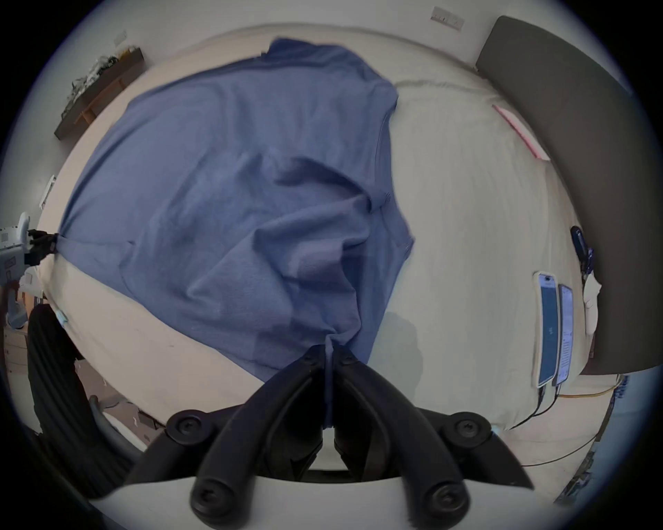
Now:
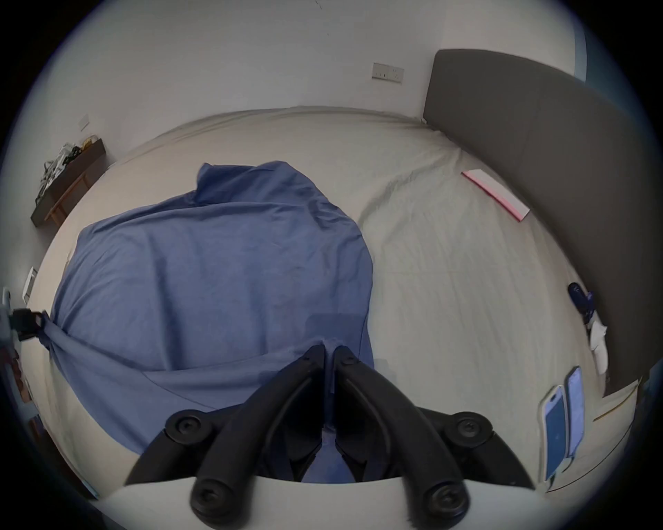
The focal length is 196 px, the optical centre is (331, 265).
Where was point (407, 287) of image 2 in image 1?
[422, 119]
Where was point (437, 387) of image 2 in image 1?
[438, 171]
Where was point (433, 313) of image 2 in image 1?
[439, 137]
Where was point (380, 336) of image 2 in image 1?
[397, 128]
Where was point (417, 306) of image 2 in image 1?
[428, 129]
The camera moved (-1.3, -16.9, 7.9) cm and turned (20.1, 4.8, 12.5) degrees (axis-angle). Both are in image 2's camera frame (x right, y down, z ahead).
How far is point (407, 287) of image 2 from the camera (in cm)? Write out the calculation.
Same point in image 1: (422, 119)
Lens distortion: too large to triangulate
Estimated depth: about 20.4 cm
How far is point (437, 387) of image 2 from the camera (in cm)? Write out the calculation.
Same point in image 1: (438, 171)
Lens distortion: too large to triangulate
Estimated depth: about 14.1 cm
